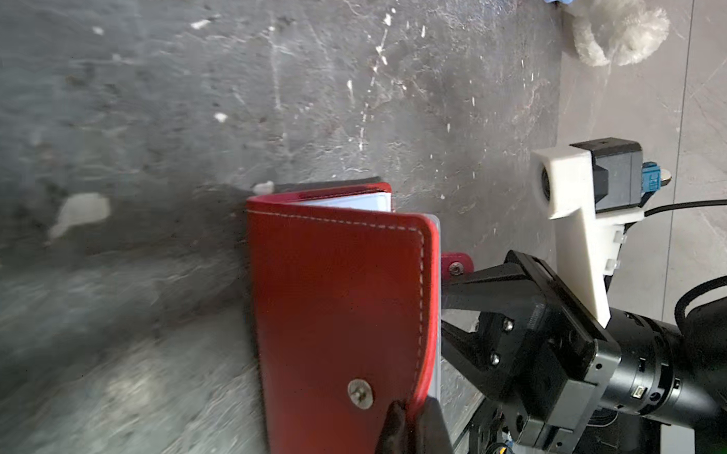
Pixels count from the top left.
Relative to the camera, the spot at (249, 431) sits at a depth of 14 cm.
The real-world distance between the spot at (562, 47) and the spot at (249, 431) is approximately 64 cm.
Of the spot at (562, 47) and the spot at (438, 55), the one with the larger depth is the spot at (562, 47).
